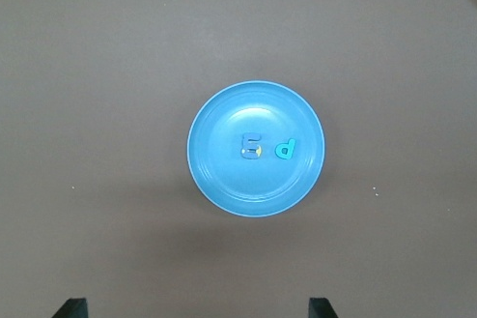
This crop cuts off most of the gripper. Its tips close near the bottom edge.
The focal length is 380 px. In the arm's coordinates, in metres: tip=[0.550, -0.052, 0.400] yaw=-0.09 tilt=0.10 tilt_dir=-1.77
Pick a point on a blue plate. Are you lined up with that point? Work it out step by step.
Blue plate: pixel (255, 138)
Going straight down, the gripper lands at: (219, 155)
Offset right in the image: about 0.054 m
Offset up in the image: about 0.024 m
Image right, in the arm's axes = (cos(yaw), sin(yaw)) = (cos(-0.09), sin(-0.09)) = (0.996, -0.090)
Image up, in the arm's axes = (-sin(yaw), cos(yaw)) = (0.090, 0.996)
Move = offset right * image right + offset up * image up = 0.054 * (0.996, -0.090) + 0.024 * (0.090, 0.996) = (0.056, 0.019) m
Goal = tip + move = (0.550, -0.052) + (0.056, 0.019) = (0.606, -0.033) m
Distance to move = sqrt(0.056^2 + 0.019^2) = 0.059 m
Lined up (within 0.02 m)? 0.059 >= 0.02, so no
